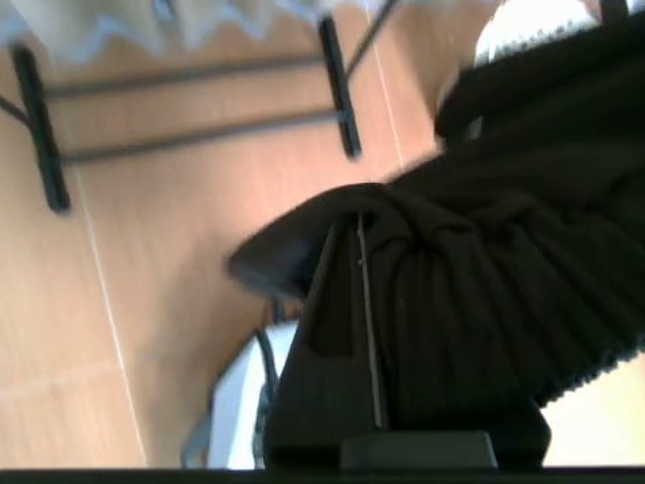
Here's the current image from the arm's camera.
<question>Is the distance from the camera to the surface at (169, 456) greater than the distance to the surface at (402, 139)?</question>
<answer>no</answer>
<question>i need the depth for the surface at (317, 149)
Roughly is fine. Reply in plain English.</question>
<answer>The depth of the surface at (317, 149) is 122 cm.</answer>
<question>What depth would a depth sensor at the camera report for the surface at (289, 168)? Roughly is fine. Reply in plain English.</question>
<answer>Looking through the camera, the surface at (289, 168) is about 120 cm away.</answer>
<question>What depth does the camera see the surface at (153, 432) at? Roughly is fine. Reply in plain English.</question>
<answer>Along the camera's viewing axis, the surface at (153, 432) is 108 cm out.</answer>
